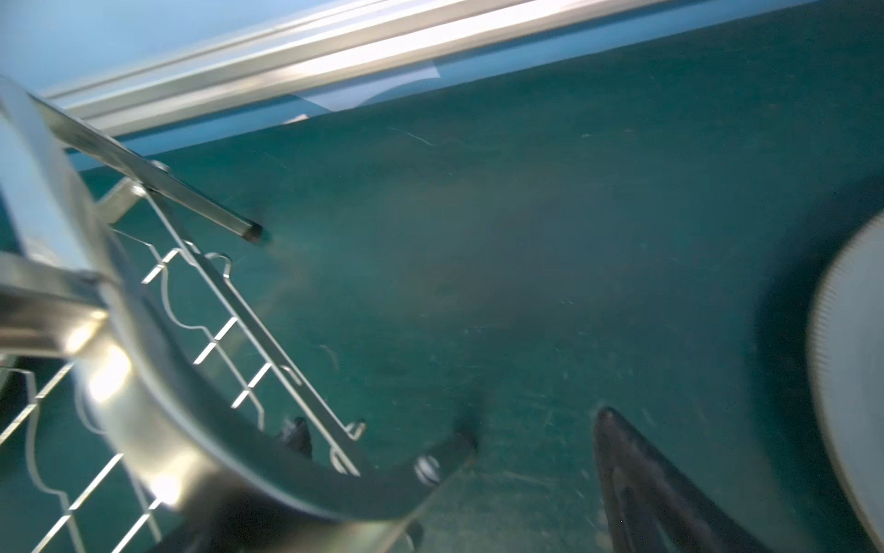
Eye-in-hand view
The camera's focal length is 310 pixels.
> In which lateral direction, left or right, does the dish rack at (136,409) sit relative to the gripper? Tell me briefly.
My answer: left.
> How far is the dish rack at (136,409) from me, looking through this camera? Answer in a sentence.
I'd say 6.0 cm.
> Find how much the dish rack at (136,409) is above or below the end effector axis, per the wrist camera. Answer in a sentence.
Nudge it 3.6 cm up.
